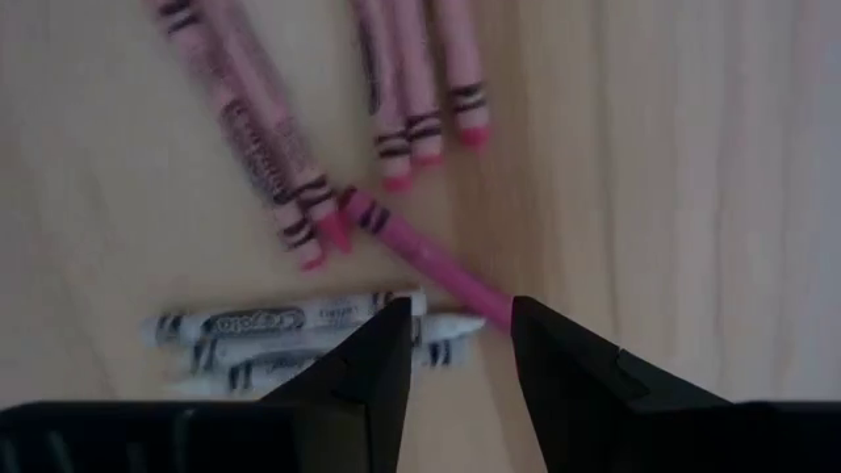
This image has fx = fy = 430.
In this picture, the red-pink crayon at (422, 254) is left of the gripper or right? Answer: left
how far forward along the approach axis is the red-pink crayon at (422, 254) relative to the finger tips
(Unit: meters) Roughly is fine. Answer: 0.02 meters
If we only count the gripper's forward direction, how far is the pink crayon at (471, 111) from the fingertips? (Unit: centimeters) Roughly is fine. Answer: 3 centimeters
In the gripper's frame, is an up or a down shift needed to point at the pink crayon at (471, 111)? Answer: up
